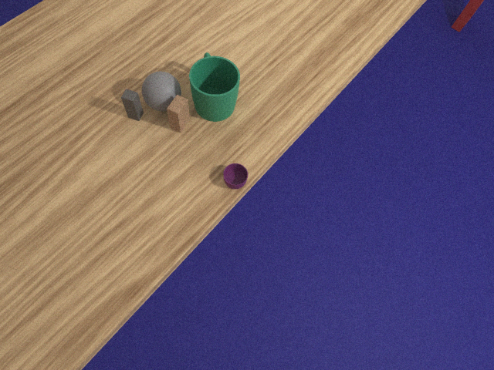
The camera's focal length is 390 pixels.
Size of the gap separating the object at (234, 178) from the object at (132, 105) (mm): 180
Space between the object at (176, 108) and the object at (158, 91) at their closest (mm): 5
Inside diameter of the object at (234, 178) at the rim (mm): 38
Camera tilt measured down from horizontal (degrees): 65
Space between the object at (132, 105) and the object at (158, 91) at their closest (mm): 7
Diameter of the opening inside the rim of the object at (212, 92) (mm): 76
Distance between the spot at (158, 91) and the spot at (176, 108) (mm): 44
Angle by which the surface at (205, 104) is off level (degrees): 87
